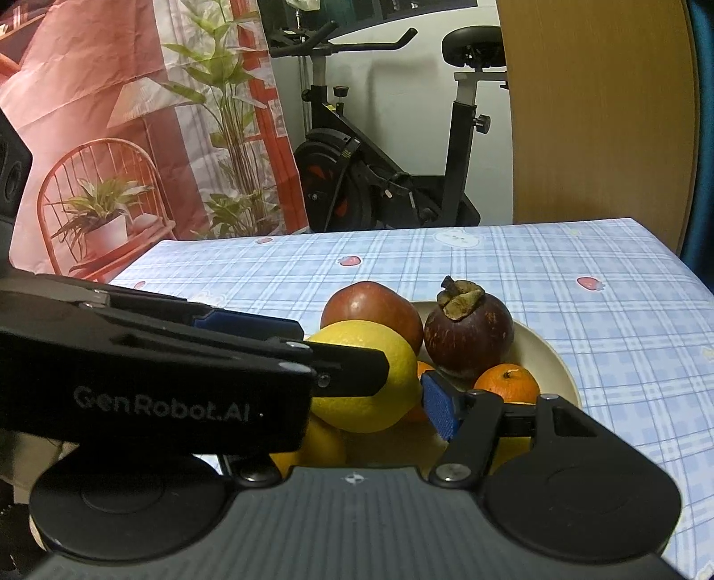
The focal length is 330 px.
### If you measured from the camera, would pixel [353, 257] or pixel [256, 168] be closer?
Pixel [353, 257].

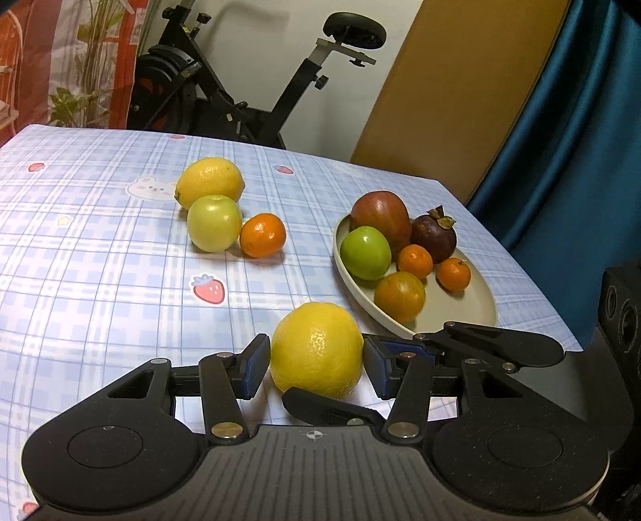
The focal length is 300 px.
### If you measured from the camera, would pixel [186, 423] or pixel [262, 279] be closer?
Pixel [186, 423].

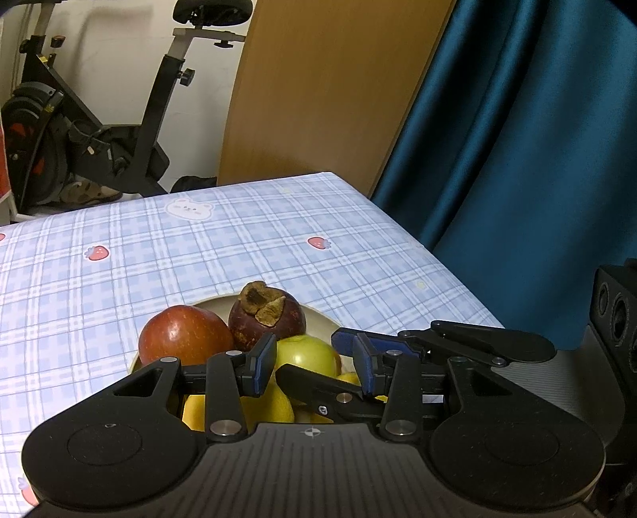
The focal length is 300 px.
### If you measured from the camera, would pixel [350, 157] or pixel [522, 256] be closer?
Pixel [522, 256].

